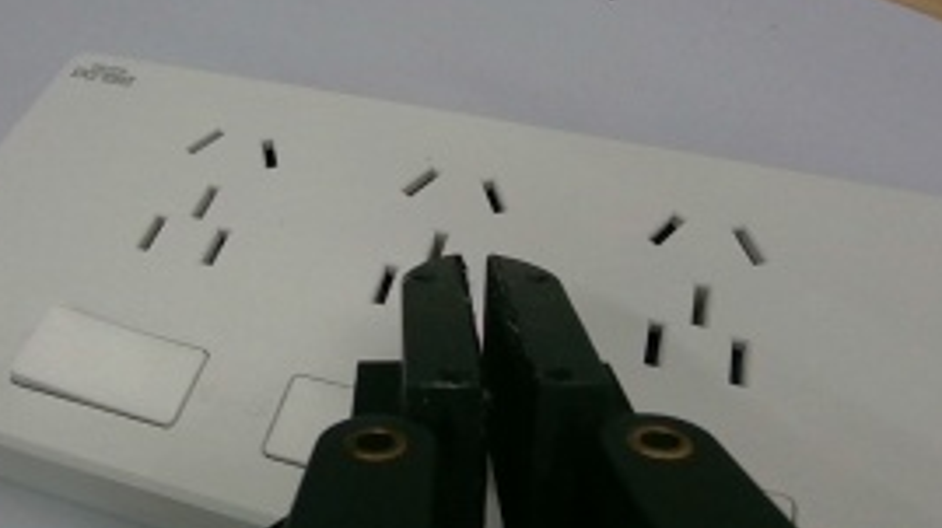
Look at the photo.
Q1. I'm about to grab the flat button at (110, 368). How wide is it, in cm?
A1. 1.4 centimeters.

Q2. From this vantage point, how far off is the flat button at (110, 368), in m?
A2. 0.120 meters.

